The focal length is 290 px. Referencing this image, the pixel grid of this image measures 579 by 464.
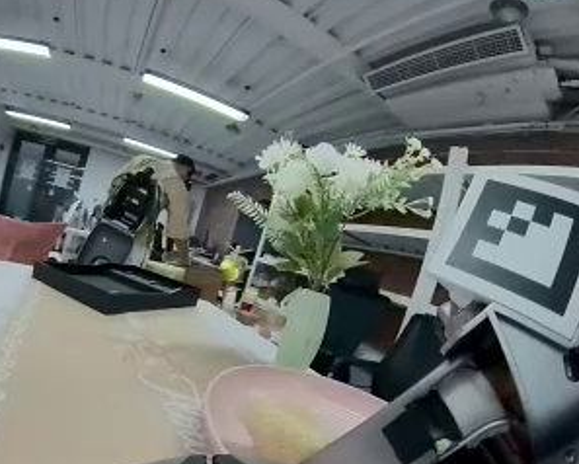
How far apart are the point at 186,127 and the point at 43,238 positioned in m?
3.64

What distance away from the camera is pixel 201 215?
5.04m

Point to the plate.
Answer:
(266, 402)

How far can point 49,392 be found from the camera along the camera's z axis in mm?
145

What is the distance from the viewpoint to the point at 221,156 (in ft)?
16.87

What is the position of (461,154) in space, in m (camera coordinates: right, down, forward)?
(1.047, -0.496, 1.835)

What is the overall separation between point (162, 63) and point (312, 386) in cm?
373.0

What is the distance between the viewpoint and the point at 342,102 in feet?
10.43

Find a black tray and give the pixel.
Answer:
[119, 287]

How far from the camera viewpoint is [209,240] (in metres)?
4.76

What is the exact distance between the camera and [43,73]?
3.12 m

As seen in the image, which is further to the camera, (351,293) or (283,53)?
(283,53)

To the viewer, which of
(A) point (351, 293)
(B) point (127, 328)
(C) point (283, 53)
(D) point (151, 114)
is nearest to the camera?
(B) point (127, 328)

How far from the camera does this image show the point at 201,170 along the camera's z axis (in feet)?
16.48

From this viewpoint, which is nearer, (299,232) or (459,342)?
(459,342)

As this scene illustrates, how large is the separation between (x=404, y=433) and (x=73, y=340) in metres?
0.31

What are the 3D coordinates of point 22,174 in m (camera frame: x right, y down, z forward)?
(-4.344, -1.292, 3.817)

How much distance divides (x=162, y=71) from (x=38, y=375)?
3.87 meters

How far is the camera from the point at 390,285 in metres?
2.57
